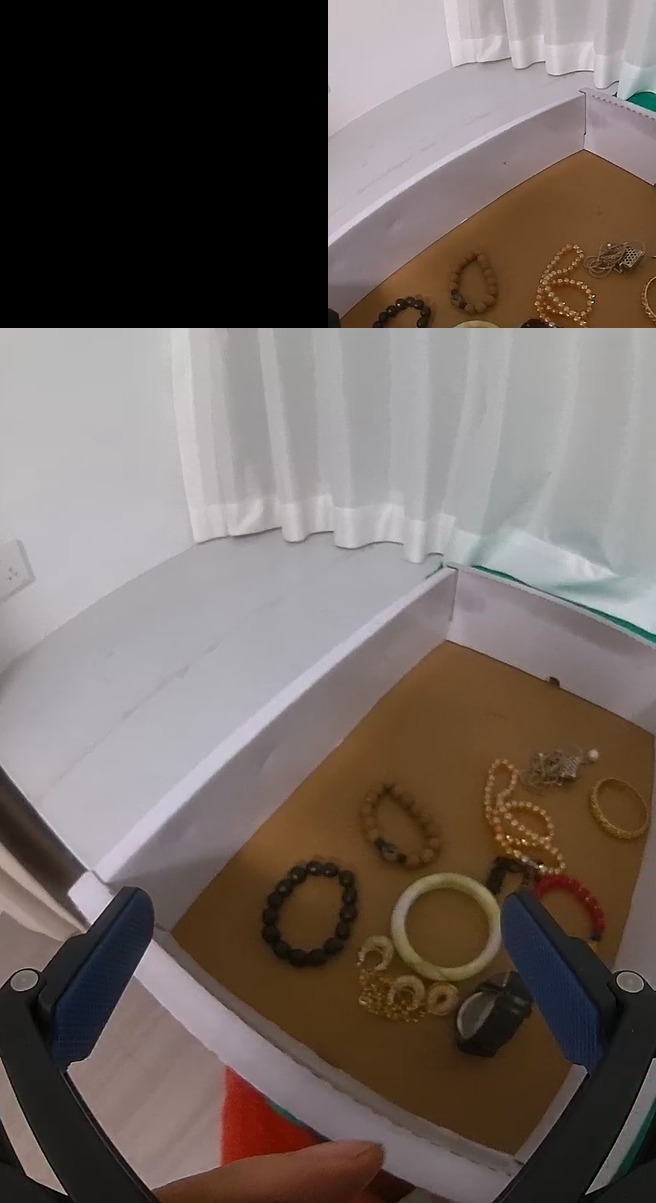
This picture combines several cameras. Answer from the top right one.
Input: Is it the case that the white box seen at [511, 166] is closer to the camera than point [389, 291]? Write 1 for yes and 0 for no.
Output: 0
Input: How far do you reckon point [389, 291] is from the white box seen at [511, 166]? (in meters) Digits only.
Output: 0.222
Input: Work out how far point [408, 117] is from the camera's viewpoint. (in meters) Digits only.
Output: 0.794
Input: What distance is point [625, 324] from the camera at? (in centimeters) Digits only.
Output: 26.4
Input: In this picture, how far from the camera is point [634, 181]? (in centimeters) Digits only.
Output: 42.9
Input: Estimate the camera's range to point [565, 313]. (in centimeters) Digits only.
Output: 28.3
